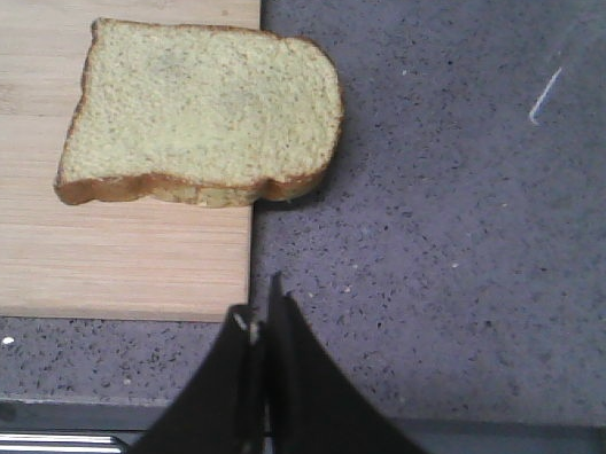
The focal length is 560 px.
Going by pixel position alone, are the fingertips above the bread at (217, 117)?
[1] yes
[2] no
[2] no

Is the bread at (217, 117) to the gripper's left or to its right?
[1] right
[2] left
[2] left

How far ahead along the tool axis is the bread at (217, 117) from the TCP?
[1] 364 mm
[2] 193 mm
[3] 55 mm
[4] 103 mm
[2] 193 mm

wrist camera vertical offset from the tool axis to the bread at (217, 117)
up by 3 mm

